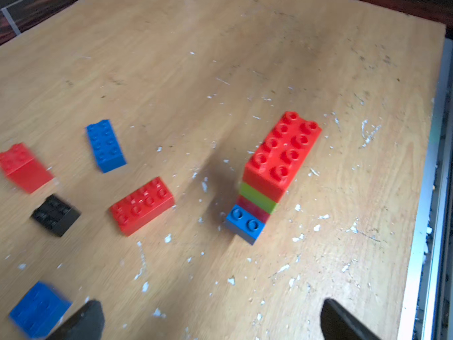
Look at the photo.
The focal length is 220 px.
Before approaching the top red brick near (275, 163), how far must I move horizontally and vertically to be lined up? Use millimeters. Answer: 48 mm right and 29 mm up
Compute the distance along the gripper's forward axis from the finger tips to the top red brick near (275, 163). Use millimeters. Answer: 81 mm
